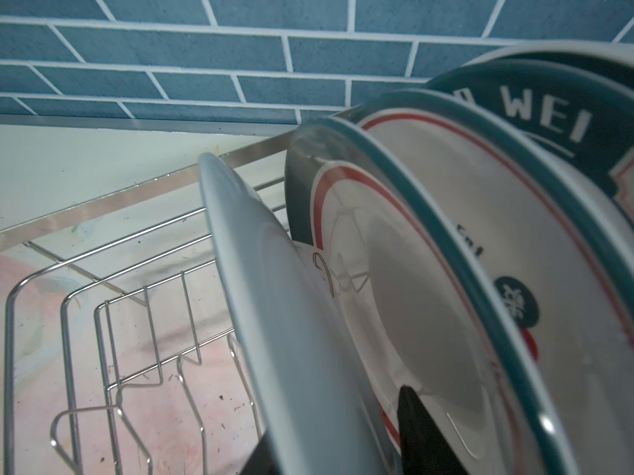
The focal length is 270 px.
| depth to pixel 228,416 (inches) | 8.9 |
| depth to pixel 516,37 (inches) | 9.5 |
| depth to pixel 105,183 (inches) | 12.7 |
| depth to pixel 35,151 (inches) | 13.6 |
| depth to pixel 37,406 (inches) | 9.6 |
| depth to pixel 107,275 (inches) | 11.1 |
